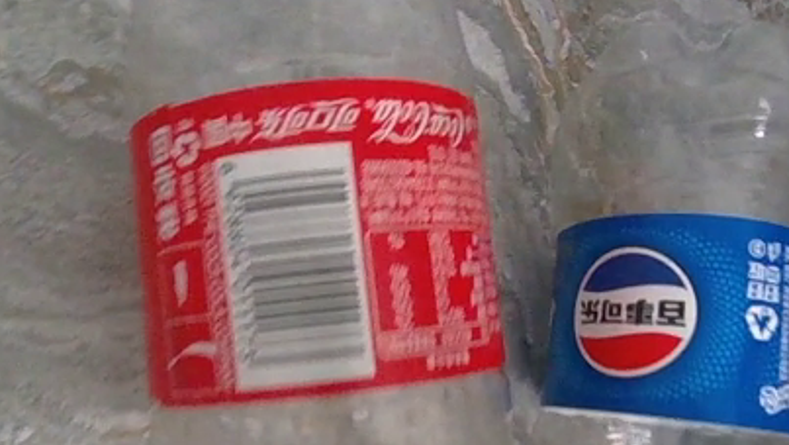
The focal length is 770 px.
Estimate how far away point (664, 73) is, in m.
0.18
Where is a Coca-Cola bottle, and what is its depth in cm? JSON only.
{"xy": [325, 330], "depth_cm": 10.9}
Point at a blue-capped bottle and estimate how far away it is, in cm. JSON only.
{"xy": [674, 430], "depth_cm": 15.4}
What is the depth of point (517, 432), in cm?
19.3
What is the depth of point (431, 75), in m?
0.12
